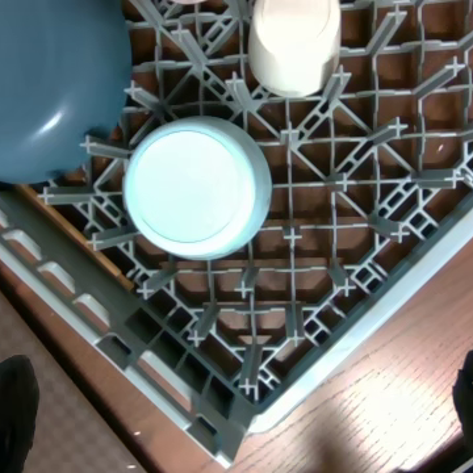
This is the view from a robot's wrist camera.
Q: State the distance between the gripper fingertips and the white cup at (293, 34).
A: Around 10.0 in.
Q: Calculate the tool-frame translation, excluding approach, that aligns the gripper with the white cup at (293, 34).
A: 1.4 in right / 2.9 in up.
